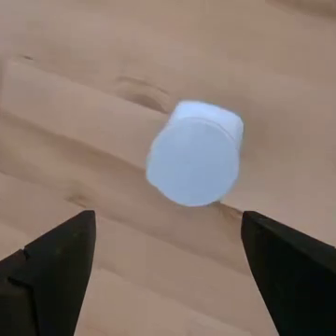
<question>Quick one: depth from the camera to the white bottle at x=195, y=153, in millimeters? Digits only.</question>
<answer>130</answer>
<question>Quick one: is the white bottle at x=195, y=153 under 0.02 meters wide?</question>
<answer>no</answer>
